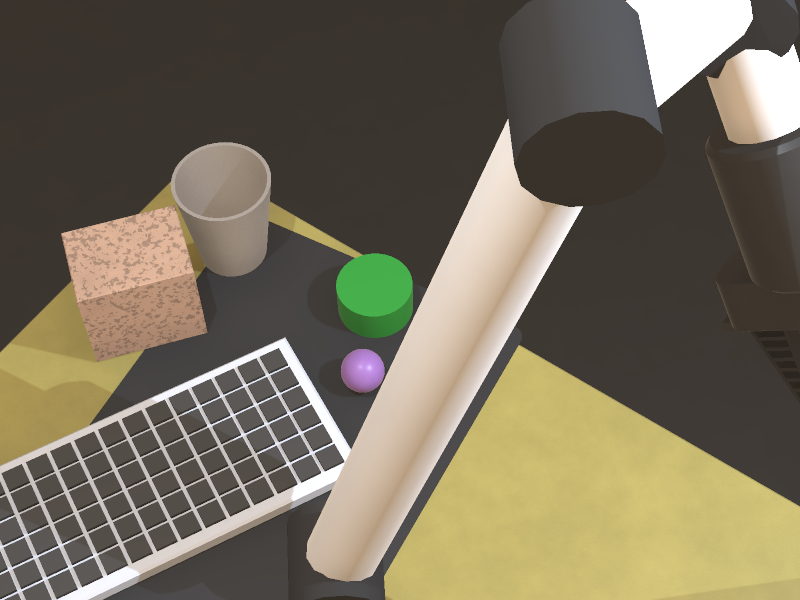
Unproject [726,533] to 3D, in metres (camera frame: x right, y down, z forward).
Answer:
(0.234, 0.168, 1.135)

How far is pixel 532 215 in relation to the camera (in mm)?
621

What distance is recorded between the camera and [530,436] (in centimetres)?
118.3

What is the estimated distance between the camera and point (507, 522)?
1.144m

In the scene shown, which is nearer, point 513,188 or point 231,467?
point 513,188

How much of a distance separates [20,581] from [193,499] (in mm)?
133

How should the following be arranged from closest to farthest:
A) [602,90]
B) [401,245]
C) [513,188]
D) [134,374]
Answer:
[602,90] → [513,188] → [134,374] → [401,245]

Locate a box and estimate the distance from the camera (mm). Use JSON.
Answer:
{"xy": [134, 283], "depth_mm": 1166}

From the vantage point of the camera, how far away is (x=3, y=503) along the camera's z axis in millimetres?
1142

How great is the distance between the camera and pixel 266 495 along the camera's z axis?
1.140m

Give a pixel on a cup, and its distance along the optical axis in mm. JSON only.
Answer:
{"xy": [223, 194], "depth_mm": 1270}

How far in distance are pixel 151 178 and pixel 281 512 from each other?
1029mm

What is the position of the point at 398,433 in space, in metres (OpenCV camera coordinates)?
(-0.001, 0.065, 0.765)

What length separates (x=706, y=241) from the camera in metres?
2.019

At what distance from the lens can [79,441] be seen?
1169 mm

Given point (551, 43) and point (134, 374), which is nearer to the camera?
point (551, 43)

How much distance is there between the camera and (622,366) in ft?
6.289

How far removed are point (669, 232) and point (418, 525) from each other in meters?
0.977

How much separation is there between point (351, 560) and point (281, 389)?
332 mm
